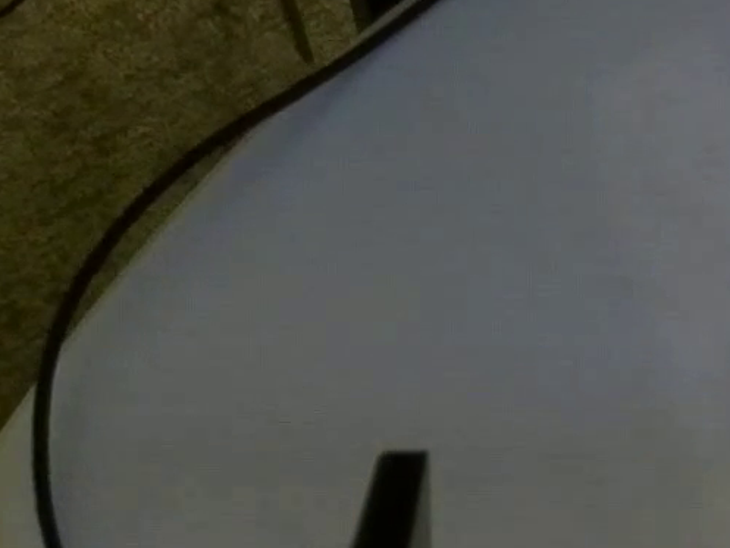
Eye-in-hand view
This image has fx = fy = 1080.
Prompt: How far back from the lens is the point at (27, 323) in m?
Response: 1.27 m

Prompt: i need the depth for the point at (187, 53)
Report lengths in m.
Response: 1.34 m

Prompt: Estimate the distance that separates the point at (422, 122) and the point at (673, 481). Report lengths in m.
Response: 0.18 m

Prompt: Estimate how far the point at (282, 12) lies from the point at (27, 323) in the physical scene. Report lengths in m.
Response: 0.47 m

Prompt: What's the z-distance of the point at (422, 122) from the camera in m?
Response: 0.46 m

Prompt: Quick check: how far is the point at (187, 53) from the point at (268, 3) in m?
Response: 0.11 m

Prompt: Is the point at (268, 3) nearer the camera than the point at (673, 481) is?
Response: no

